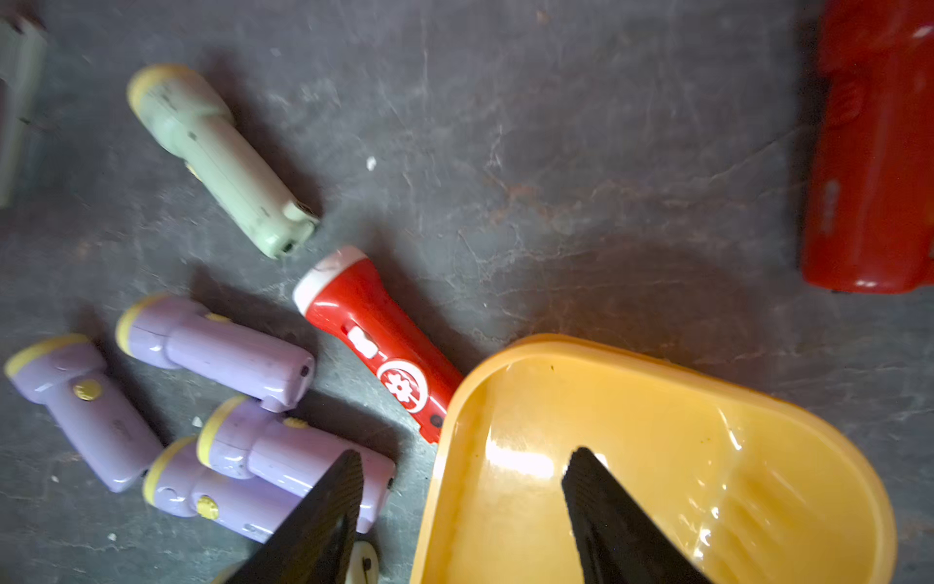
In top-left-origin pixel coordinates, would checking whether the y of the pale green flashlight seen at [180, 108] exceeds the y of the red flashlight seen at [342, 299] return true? No.
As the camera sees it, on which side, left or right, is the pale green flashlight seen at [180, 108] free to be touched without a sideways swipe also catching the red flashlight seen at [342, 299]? Left.
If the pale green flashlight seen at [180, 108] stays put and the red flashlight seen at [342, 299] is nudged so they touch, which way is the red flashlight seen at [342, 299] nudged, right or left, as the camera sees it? Left.
